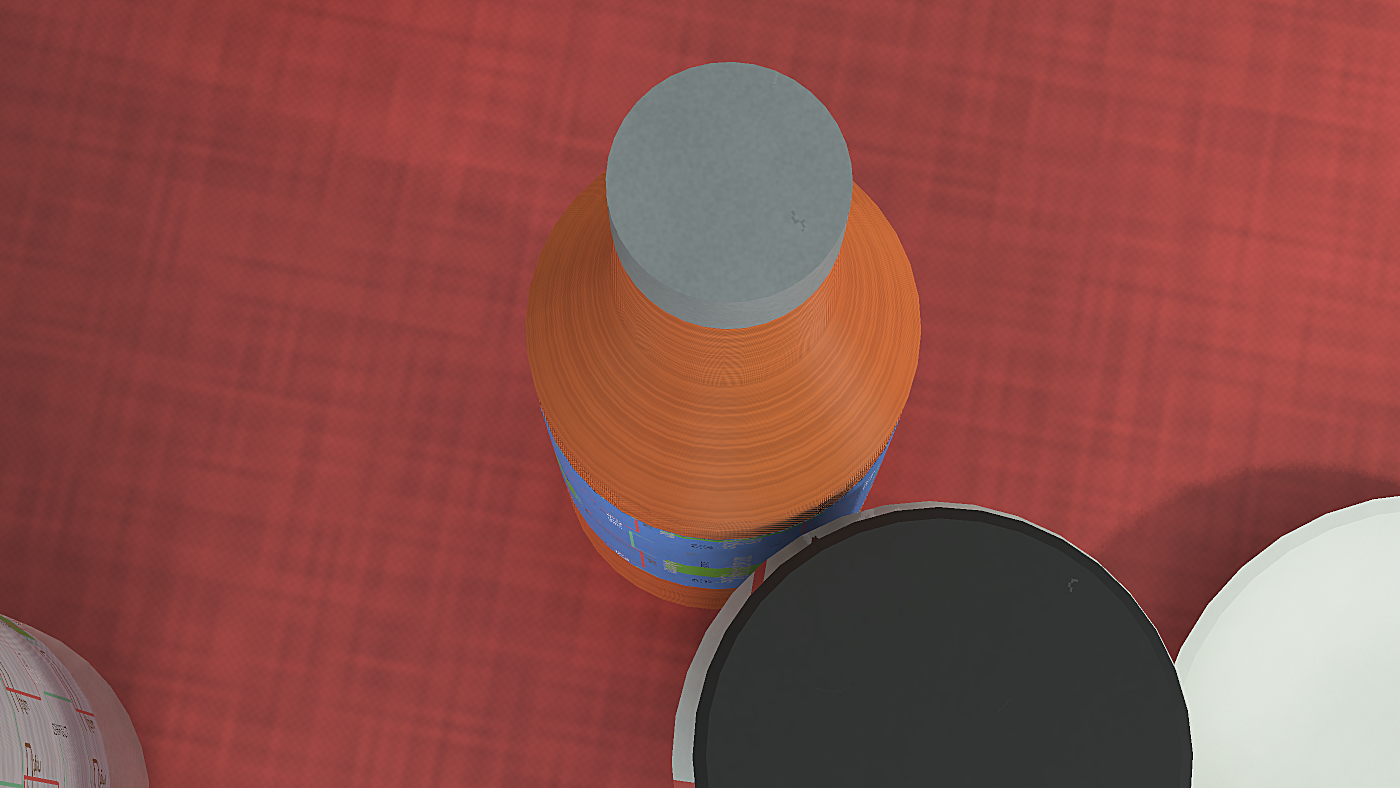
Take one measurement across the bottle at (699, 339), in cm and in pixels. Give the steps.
Actual size ≈ 6.0 cm
Edges: (546, 422), (896, 234)
Size in pixels = √((896 - 546)² + (422 - 234)²) = 397 px
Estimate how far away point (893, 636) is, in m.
0.455
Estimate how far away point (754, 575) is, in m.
0.476
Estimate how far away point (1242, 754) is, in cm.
58.0
